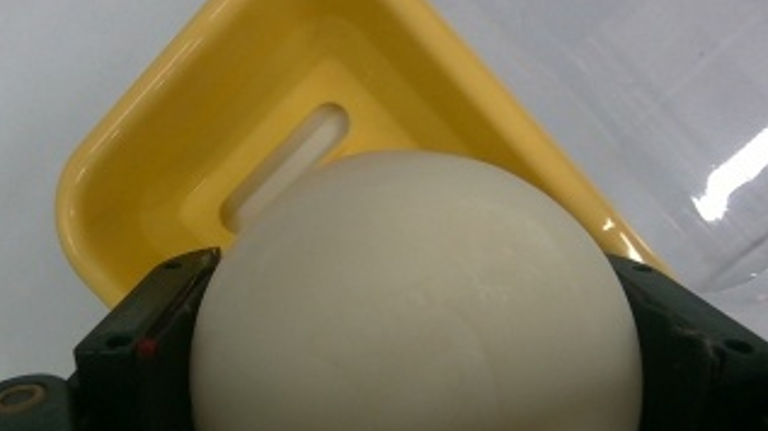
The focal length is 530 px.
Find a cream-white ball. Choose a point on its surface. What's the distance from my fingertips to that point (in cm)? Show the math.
Where the fingertips would meet: pixel (396, 304), depth ~ 11.4 cm
Cream-white ball: pixel (417, 352), depth ~ 6.8 cm
Ahead = object depth - fingertip depth = 6.8 - 11.4 = -4.6 cm
Right of the fingertips ~ -0.1 cm
Down from the fingertips ~ 0.3 cm
Straight-line distance = sqrt(ahead**2 + right**2 + down**2) = sqrt((-4.6)**2 + (-0.1)**2 + 0.3**2) = 4.6 cm
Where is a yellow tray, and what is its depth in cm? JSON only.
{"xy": [304, 49], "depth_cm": 12.3}
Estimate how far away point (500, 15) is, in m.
0.132
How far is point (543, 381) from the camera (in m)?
0.070
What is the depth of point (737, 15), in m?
0.126
